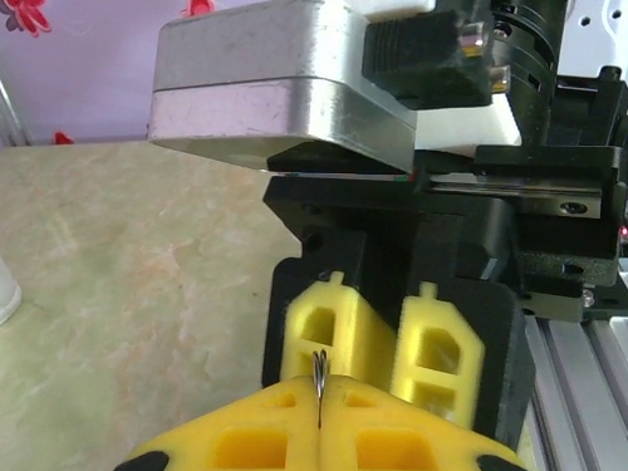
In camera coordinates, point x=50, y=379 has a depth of 36.9 cm.
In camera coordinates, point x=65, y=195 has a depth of 61.9 cm.
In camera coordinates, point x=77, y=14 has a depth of 70.5 cm.
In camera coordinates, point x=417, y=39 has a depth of 8.0 cm.
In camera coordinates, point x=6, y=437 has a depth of 33.1 cm.
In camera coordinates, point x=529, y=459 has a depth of 28.3 cm.
